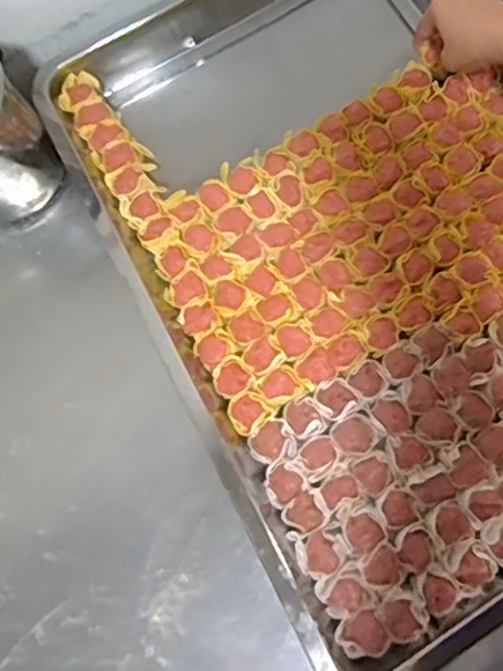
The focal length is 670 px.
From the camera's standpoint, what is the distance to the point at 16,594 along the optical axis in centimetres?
58.7

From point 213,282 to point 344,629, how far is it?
27.4 centimetres

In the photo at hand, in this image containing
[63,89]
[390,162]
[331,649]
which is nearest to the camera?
[331,649]

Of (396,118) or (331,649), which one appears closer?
(331,649)

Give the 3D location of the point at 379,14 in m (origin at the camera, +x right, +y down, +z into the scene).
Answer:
(0.126, -0.320, 0.615)

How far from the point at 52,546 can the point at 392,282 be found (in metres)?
0.336

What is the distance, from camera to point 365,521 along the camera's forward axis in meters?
0.506

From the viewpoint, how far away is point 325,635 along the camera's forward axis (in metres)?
0.499

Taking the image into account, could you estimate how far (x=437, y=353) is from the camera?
1.701 feet

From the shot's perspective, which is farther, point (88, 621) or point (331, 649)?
point (88, 621)

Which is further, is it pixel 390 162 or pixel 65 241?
pixel 65 241

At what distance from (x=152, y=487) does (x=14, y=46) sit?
42.0cm

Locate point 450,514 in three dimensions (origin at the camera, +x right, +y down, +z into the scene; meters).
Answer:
(0.145, 0.126, 0.491)

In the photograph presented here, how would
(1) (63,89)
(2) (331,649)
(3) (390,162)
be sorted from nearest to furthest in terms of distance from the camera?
(2) (331,649) < (3) (390,162) < (1) (63,89)

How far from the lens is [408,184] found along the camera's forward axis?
21.53 inches

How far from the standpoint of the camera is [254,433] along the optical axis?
0.539m

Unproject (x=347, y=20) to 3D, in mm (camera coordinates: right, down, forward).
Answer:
(95, -318, 628)

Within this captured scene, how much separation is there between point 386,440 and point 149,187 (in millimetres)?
299

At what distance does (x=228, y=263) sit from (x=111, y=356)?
13.9 cm

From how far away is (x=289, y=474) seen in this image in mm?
526

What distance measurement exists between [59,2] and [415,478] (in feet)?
1.734

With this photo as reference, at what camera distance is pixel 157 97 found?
665mm

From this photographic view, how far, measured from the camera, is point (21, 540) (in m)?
0.591
